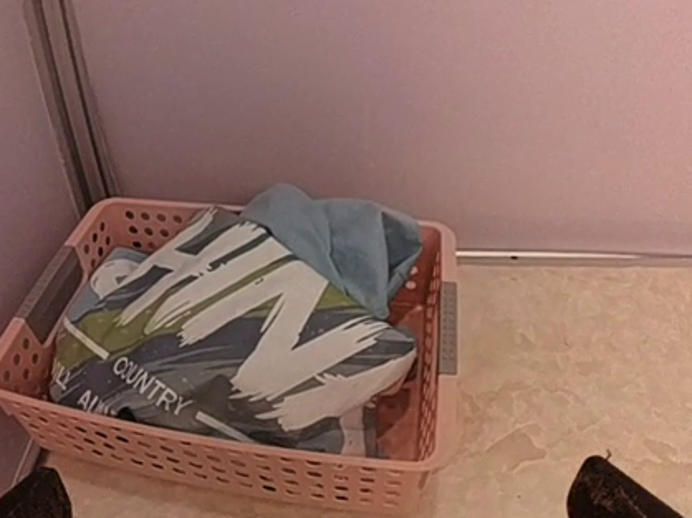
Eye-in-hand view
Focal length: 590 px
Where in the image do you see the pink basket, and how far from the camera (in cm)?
x=214, y=465, 32.8 cm
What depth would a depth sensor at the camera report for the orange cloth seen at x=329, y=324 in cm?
I don't see the orange cloth anywhere in the frame.
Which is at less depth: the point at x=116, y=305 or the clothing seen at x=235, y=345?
the clothing seen at x=235, y=345
